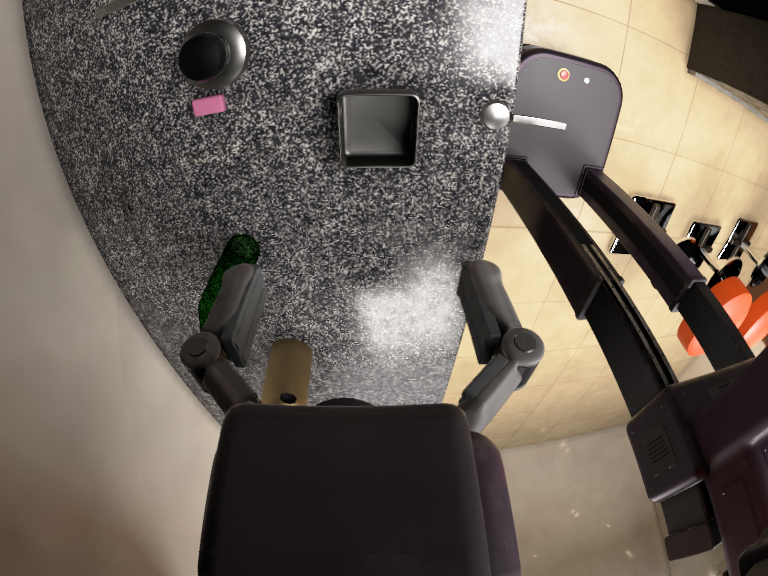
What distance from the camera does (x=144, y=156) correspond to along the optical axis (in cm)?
41.4

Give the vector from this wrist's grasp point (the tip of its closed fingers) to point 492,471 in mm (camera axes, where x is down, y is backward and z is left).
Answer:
(37, 68, -27)

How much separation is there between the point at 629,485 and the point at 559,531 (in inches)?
51.95

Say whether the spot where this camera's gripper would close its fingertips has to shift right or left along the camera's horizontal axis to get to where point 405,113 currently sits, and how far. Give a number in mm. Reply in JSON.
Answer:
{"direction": "right", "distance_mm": 36}

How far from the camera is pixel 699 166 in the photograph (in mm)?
1284

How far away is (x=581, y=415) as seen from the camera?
11.285 feet

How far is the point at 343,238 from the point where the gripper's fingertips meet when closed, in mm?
439

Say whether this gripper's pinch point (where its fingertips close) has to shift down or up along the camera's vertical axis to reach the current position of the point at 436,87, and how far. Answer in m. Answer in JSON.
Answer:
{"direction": "up", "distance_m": 0.256}

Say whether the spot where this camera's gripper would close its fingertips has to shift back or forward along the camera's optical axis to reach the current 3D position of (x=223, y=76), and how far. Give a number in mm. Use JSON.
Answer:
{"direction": "forward", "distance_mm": 217}

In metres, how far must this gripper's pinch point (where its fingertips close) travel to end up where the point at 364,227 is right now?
0.426

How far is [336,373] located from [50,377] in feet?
2.125

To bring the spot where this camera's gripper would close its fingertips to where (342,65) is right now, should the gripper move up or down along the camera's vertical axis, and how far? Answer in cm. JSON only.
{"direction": "up", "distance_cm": 27.5}

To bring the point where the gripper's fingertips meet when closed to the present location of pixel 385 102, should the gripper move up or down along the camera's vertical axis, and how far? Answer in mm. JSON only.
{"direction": "up", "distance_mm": 236}

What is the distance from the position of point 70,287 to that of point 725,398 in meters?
1.064

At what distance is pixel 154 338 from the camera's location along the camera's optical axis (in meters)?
0.721

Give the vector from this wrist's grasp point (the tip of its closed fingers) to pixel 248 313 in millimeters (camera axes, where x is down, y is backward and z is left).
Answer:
(12, 19, 35)

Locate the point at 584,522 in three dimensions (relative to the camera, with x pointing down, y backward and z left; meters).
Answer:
(2.979, -3.066, -2.547)

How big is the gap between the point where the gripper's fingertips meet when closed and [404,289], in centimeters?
51.4

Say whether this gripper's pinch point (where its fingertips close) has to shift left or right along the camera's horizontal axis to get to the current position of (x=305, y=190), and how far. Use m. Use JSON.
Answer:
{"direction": "left", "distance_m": 0.109}

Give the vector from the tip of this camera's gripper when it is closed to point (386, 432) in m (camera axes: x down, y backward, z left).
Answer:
(0.021, 0.083, -0.008)
